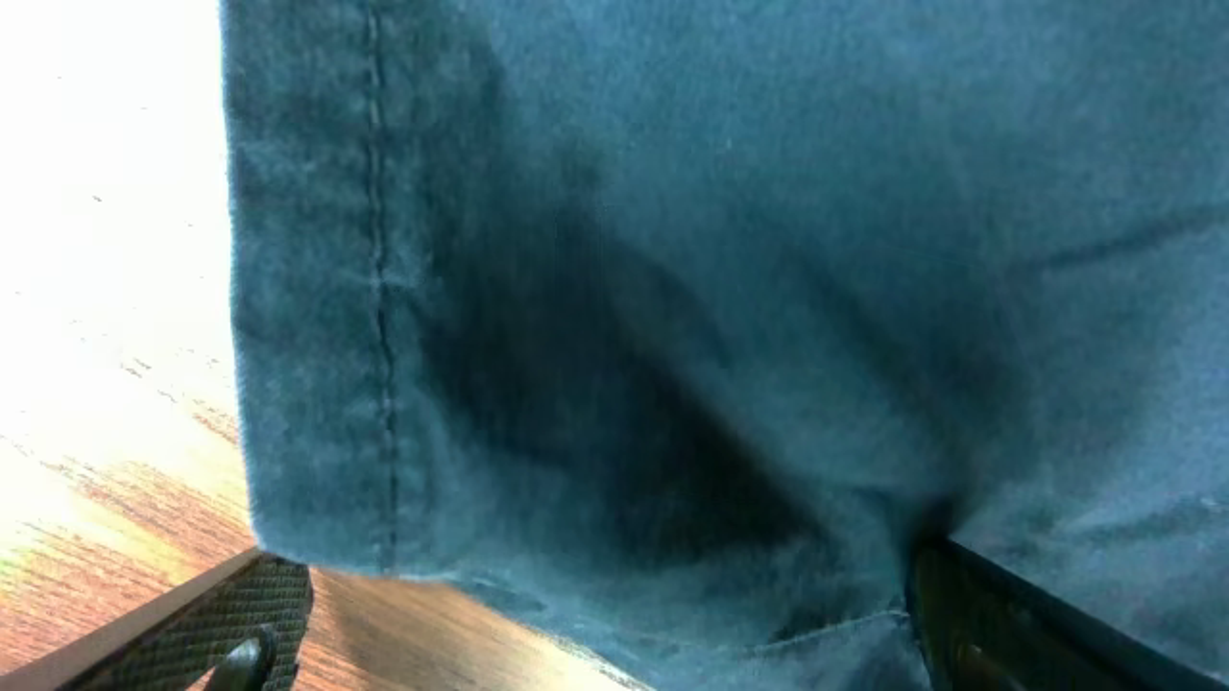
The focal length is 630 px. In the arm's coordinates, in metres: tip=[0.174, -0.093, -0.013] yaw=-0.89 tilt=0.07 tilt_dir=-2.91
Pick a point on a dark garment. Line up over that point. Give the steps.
Dark garment: pixel (732, 279)
Going straight down, the gripper lands at: (610, 567)
Gap right in the picture ≈ 0.014 m
Gap up in the picture ≈ 0.046 m
Picture right, in the arm's axes = (cos(yaw), sin(yaw)) = (cos(-0.89), sin(-0.89)) = (0.629, -0.777)
Picture up, in the arm's axes = (-sin(yaw), cos(yaw)) = (0.777, 0.629)
Move = gap right * picture right + gap up * picture up = 0.014 * (0.629, -0.777) + 0.046 * (0.777, 0.629) = (0.045, 0.018) m
Target = tip + move = (0.174, -0.093) + (0.045, 0.018) = (0.219, -0.075) m
Distance to move = sqrt(0.045^2 + 0.018^2) = 0.048 m
Already lined up (within 0.02 m)? 0.048 >= 0.02, so no
